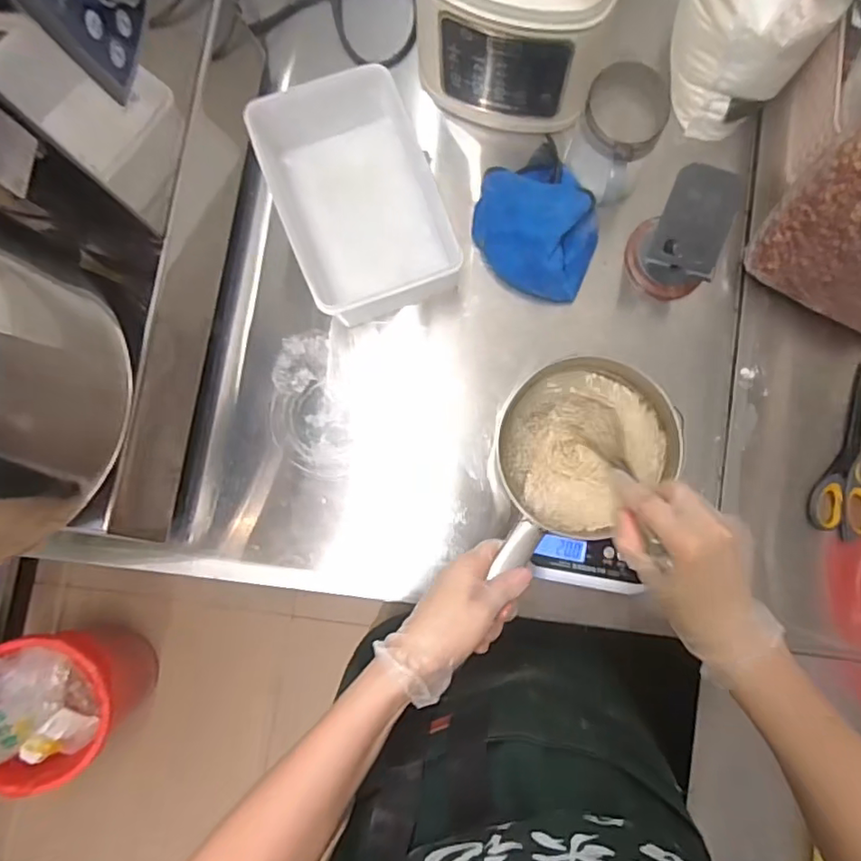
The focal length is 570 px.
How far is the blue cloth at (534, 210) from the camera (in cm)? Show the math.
Edge pixels: (547, 136), (547, 302)
True size ≈ 17.3 cm
Size in the image = 302 − 136 = 166 px
Distance from the camera = focal length × true size / size in the image = 570 × 17.3 / 166 = 59.4 cm
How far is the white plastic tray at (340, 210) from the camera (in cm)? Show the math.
Edge pixels: (305, 82), (397, 311)
True size ≈ 25.2 cm
Size in the image = √((397 − 305)² + (311 − 82)²) = 247 px
Distance from the camera = focal length × true size / size in the image = 570 × 25.2 / 247 = 58.2 cm
